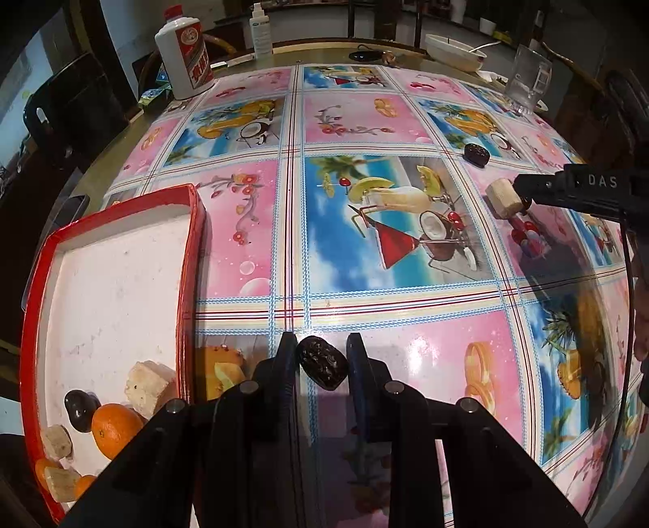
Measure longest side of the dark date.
Roughly 2.9cm.

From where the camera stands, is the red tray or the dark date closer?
The dark date.

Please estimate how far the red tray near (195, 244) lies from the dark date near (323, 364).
Roughly 9.9cm.

